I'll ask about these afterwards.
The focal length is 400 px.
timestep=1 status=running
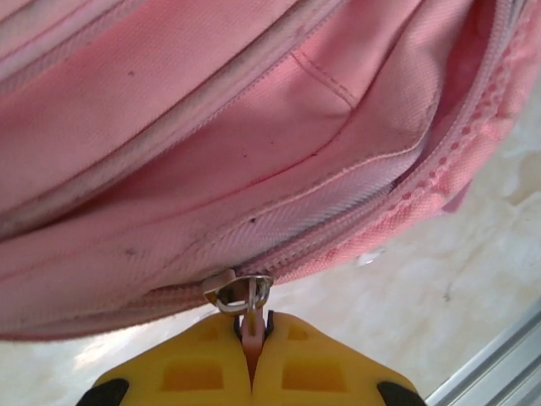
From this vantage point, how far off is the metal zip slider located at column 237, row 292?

93 mm

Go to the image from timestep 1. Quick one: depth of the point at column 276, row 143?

137 mm

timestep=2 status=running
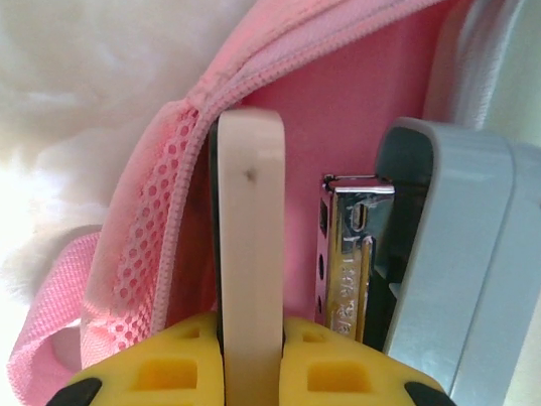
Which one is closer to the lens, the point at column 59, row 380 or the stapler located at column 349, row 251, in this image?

the stapler located at column 349, row 251

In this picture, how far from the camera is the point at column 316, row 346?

77 mm

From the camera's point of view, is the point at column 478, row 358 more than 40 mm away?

yes

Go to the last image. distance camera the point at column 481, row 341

99 mm

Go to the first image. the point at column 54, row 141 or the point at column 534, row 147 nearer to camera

the point at column 54, row 141

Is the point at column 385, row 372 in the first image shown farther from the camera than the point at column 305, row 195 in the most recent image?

no

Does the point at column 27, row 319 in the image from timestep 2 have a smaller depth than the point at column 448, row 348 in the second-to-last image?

yes

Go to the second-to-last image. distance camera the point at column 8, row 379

141 mm

